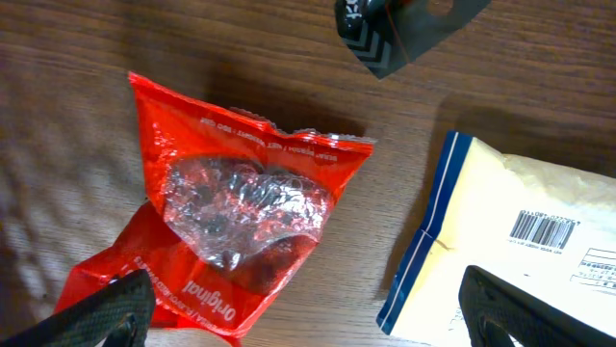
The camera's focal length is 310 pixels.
What translation, sideways and vertical only, points the jaws at the red bag at (246, 181)? A rough figure will do. -> Left by 0.03 m; up by 0.01 m
Measured only along the gripper's pointing direction, how far away from the fingertips is the red bag at (246, 181)? A rough figure will do. -> 0.05 m
